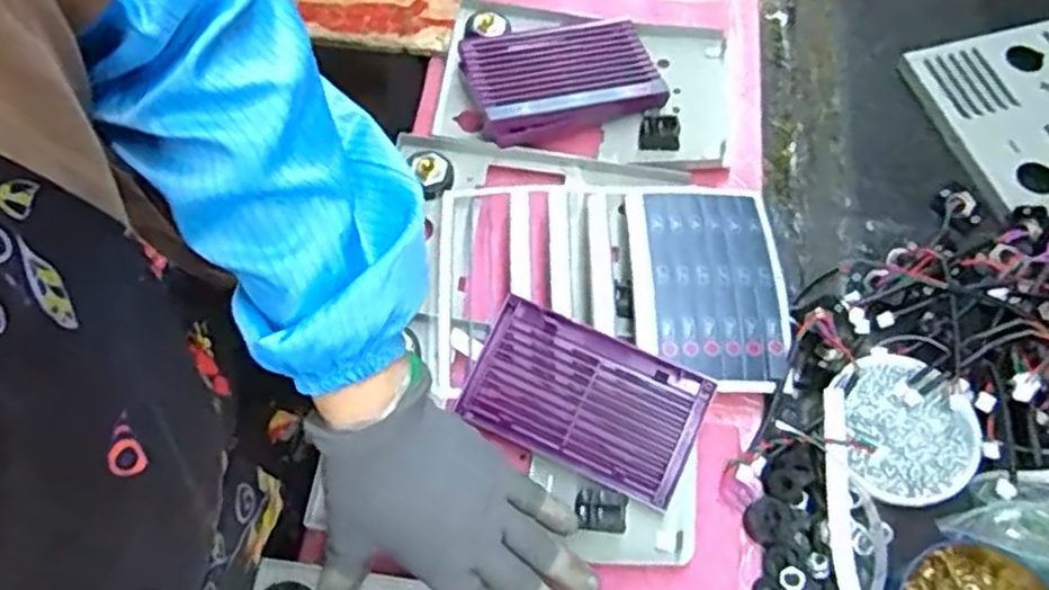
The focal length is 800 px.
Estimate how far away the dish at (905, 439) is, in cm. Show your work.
Edge pixels: (912, 358), (912, 507)
Actual size ≈ 9.7 cm
Size in pixels = 507 - 358 = 149 px
Depth = focal length * actual size / size in pixels = 800 * 9.7 / 149 = 52.1 cm
